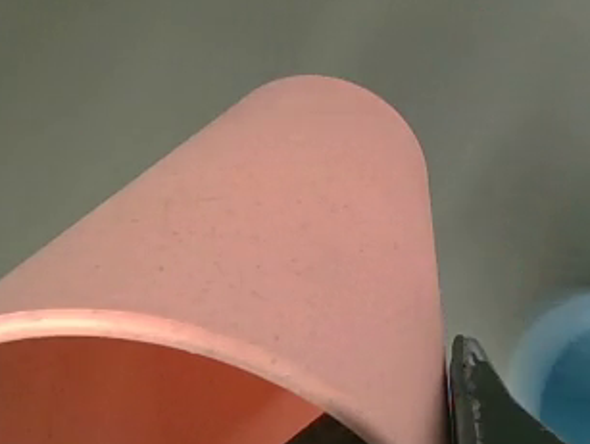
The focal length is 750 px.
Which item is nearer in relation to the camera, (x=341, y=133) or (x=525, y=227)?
(x=341, y=133)

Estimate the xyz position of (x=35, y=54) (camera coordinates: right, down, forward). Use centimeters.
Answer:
(-12.5, -8.2, 39.9)

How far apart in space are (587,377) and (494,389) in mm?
210

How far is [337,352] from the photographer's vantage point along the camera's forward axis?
95 millimetres

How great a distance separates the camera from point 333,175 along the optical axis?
14.6 centimetres

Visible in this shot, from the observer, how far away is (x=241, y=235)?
111 millimetres

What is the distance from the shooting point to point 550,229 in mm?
354

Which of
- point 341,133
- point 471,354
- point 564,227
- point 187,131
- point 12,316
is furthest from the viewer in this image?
point 187,131

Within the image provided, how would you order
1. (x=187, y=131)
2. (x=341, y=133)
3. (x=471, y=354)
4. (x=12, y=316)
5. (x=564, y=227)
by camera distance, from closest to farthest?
(x=12, y=316) < (x=471, y=354) < (x=341, y=133) < (x=564, y=227) < (x=187, y=131)

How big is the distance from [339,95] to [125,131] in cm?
21.0

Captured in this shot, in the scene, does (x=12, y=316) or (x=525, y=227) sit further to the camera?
(x=525, y=227)

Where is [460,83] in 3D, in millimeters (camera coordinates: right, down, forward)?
(80, -67, 359)

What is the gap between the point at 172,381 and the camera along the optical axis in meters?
0.163

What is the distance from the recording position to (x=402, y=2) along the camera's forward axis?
1.189 feet

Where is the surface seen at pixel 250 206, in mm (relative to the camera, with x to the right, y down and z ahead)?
(-7, -2, 121)

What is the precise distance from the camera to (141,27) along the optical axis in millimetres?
388

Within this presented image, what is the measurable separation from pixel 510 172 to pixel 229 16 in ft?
0.511

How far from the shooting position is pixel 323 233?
121 mm

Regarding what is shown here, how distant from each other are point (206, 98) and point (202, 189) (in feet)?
0.875

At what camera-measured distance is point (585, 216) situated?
1.150 ft

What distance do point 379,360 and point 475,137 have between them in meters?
0.276

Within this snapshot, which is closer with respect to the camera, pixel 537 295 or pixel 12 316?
pixel 12 316

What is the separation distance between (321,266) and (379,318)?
0.45 inches
